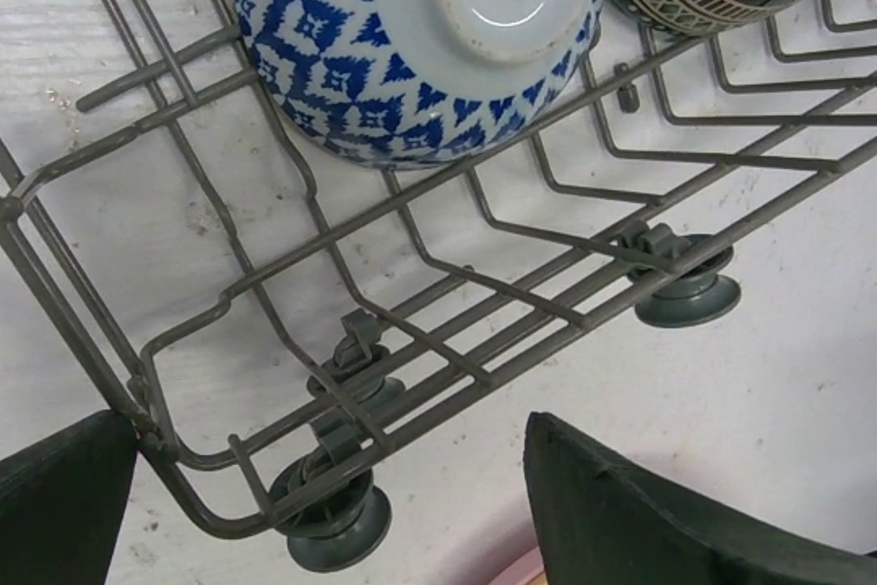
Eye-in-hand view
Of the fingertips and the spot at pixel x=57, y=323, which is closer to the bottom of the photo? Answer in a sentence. The fingertips are nearer the bottom of the photo than the spot at pixel x=57, y=323.
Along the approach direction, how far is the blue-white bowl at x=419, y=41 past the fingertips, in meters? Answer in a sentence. Projected onto the approach axis, the distance from the fingertips to the blue-white bowl at x=419, y=41 comes to 0.076 m.
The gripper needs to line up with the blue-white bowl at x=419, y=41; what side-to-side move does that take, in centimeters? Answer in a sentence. Measured sideways from the fingers, the position of the blue-white bowl at x=419, y=41 is 2.0 cm right.
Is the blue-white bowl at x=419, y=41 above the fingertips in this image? Yes.
